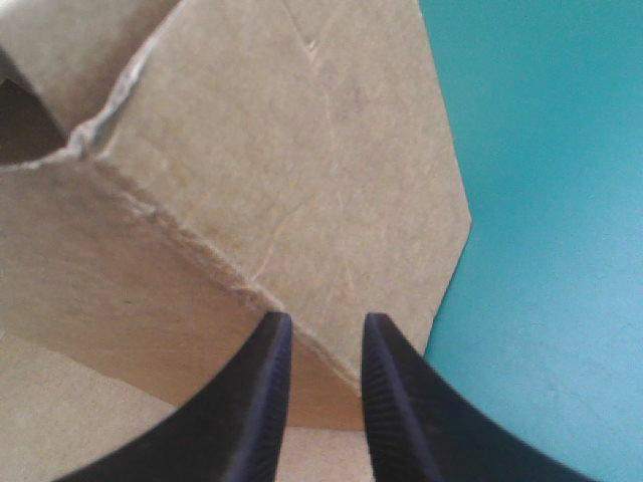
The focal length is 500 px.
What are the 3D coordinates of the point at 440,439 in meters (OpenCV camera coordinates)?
(0.017, 0.031, 0.070)

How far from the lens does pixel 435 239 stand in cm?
21.2

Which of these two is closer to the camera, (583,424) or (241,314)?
(241,314)

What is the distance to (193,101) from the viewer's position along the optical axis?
0.096 meters

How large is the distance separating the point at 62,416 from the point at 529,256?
26.0cm

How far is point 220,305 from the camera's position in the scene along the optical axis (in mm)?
127

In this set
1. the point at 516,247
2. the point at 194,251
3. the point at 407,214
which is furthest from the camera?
the point at 516,247

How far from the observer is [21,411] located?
29.0 cm

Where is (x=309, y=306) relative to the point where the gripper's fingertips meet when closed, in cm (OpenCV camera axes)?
(-0.4, -0.7, 1.5)

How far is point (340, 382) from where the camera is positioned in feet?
0.534

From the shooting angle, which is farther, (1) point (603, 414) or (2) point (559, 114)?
(2) point (559, 114)

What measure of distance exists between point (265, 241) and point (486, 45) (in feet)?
0.768

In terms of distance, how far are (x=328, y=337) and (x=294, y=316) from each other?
0.067 ft

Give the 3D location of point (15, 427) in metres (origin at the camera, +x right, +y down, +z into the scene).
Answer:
(-0.174, 0.120, 0.286)

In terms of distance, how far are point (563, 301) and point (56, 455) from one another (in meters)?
0.266

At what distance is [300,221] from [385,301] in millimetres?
64

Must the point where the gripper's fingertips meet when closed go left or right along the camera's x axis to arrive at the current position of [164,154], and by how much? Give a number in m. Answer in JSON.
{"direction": "left", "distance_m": 0.030}

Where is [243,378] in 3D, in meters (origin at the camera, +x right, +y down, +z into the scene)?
(-0.013, 0.028, 0.087)

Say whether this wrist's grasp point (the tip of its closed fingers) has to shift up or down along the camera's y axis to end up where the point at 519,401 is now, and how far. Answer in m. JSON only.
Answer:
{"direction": "down", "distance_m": 0.043}

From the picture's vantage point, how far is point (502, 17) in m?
0.300

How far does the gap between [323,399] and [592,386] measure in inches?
4.21

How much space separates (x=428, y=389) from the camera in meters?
0.085

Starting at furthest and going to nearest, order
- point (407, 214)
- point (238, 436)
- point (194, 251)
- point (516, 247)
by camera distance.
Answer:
point (516, 247) → point (407, 214) → point (194, 251) → point (238, 436)

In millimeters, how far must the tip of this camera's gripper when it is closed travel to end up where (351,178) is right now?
51

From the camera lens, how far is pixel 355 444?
217mm

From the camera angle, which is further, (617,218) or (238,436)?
(617,218)

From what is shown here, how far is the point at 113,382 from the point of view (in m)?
0.273
